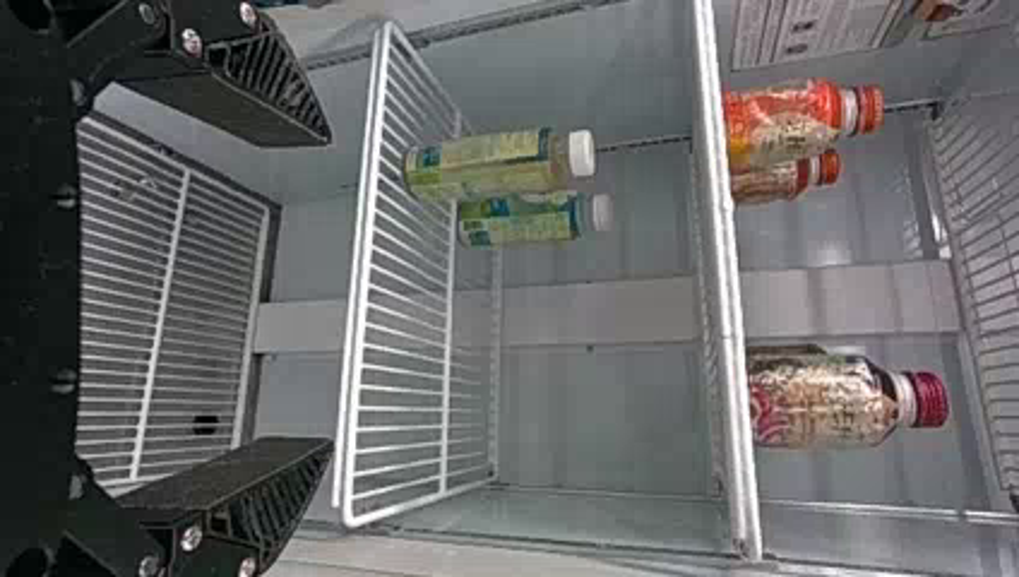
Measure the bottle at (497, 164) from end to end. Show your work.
Physical size ≈ 18.0 cm
Opposite edges: (404, 174), (595, 154)
Size in pixels = √((595 − 404)² + (174 − 154)²) = 192 px
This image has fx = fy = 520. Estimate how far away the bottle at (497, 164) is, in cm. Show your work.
Depth = focal length × physical size / size in pixels = 520 × 18.0 / 192 = 48.8 cm
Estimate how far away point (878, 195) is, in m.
0.66
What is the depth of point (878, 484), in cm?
59.1
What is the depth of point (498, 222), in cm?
59.9
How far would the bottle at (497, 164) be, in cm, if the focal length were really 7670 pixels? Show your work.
Depth = focal length × physical size / size in pixels = 7670 × 18.0 / 192 = 719.1 cm
